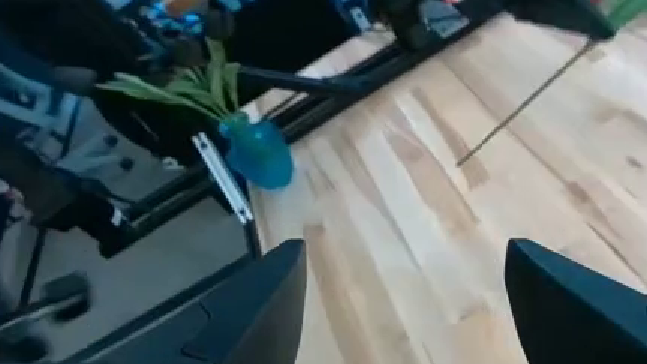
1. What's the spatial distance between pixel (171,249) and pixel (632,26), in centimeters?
Approximately 215.6cm.
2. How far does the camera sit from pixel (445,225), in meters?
Approximately 0.570m.
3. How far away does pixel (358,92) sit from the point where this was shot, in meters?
Approximately 0.809m.
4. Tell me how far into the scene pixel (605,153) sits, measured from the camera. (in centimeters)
Approximately 51.7cm.
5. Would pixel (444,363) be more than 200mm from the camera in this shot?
Yep.
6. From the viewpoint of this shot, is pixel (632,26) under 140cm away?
Yep.
